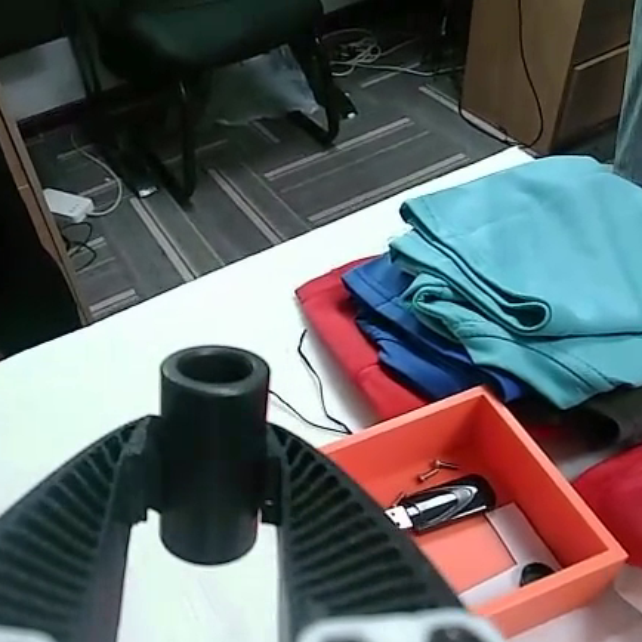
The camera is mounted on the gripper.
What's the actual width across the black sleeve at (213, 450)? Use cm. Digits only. 2.0
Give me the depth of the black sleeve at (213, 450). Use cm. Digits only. 12.3
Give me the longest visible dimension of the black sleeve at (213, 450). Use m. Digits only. 0.044
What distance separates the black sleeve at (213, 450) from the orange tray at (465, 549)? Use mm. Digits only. 264
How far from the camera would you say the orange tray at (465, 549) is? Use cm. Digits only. 34.0
